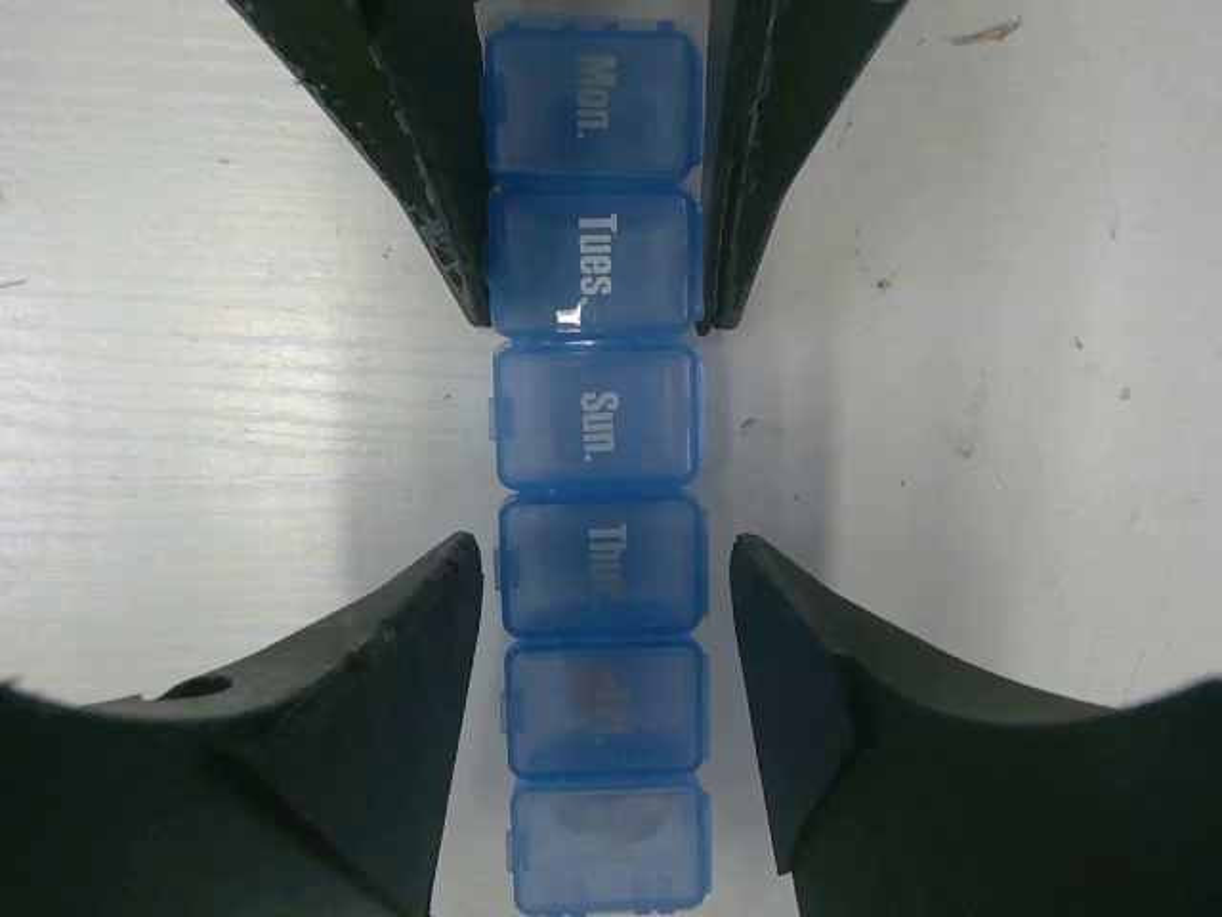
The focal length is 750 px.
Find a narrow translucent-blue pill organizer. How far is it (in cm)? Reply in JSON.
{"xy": [587, 707], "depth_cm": 14.4}
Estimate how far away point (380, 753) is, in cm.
8.7
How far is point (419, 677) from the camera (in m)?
0.10
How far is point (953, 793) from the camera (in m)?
0.06
